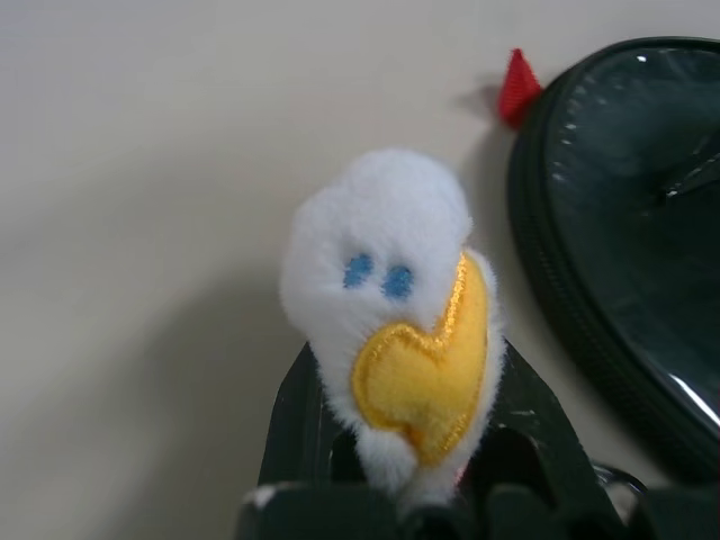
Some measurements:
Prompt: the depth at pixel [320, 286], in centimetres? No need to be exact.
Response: around 6 cm

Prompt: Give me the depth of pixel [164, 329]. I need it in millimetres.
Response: around 101 mm

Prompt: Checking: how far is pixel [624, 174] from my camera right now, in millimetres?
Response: around 136 mm

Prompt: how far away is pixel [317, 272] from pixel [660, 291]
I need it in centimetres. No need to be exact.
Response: around 10 cm

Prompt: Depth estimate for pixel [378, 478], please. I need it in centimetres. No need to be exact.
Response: around 6 cm

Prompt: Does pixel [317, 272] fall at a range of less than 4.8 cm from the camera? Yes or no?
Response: no

